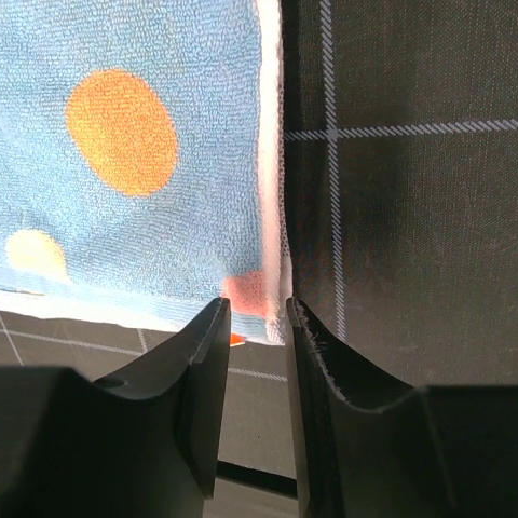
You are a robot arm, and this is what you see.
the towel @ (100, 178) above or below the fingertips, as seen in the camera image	above
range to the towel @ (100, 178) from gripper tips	83 mm
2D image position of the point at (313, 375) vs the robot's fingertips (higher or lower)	lower
